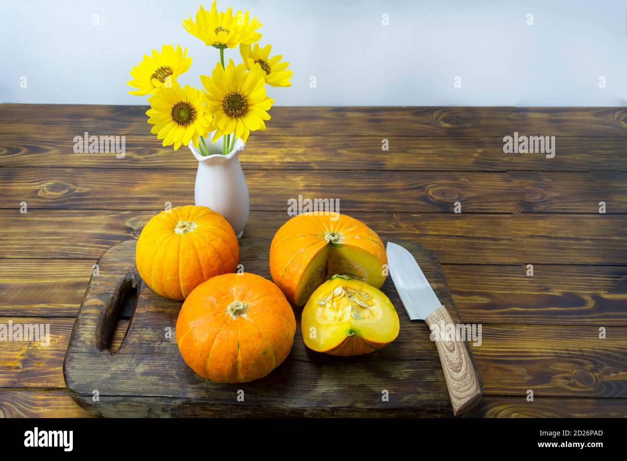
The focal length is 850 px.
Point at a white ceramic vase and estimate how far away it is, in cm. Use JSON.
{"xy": [223, 183], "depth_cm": 103.6}
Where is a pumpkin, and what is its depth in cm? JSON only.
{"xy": [235, 328], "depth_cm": 88.2}
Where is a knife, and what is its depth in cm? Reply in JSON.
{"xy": [437, 324], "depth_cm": 96.6}
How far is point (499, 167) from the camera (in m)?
1.365
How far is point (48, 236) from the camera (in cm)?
120.3
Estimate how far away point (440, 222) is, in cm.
124.5
